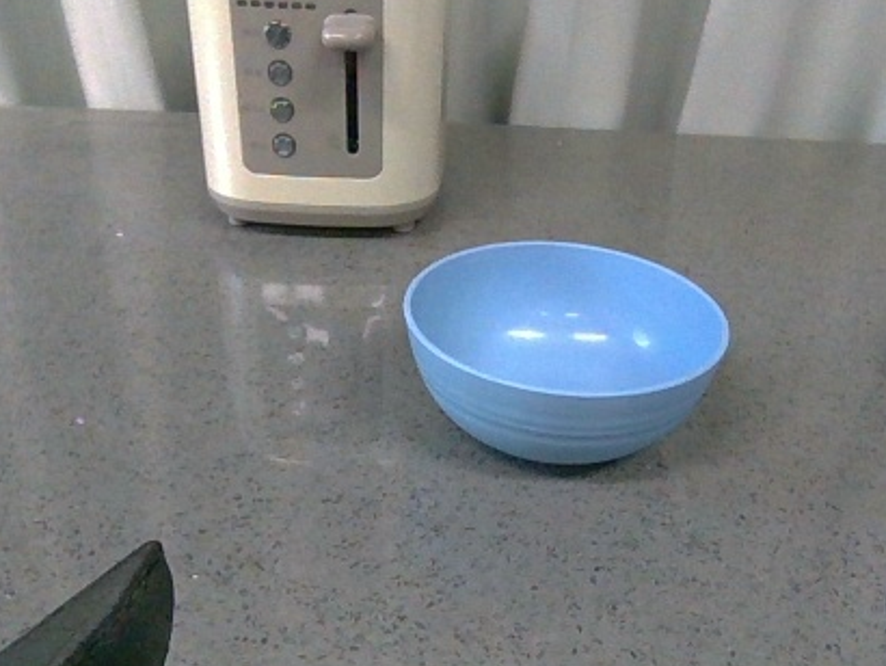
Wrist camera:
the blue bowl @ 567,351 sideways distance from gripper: 2.1 inches right
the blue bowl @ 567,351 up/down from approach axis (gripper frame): 5.0 inches down
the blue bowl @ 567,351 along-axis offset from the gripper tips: 12.0 inches
